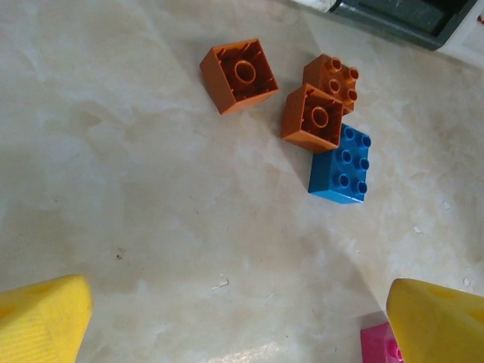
Question: If only the right half of the picture were kept, would the blue lego at (338, 170) be cropped out?
Answer: no

Question: Swinging the camera left or right would put the pink lego at (379, 343) farther from the centre of view. Which is it?
Answer: left

Question: For a person standing where the camera is and facing the same way, which hand, right or left, is nearer to the blue lego at (338, 170)?
Answer: right

Question: Rotate this image 180 degrees: would the blue lego at (338, 170) then appear higher than the pink lego at (379, 343)?
Answer: no

Question: For the orange-brown lego at (239, 79) to have a larger x coordinate than the pink lego at (379, 343), which way must the x-axis increase across the image: right or left?
Answer: left

Question: Taking image rows numbered from the top, is the row of the orange-brown lego at (239, 79) minus the row of the blue lego at (338, 170) negative or positive?
Answer: negative

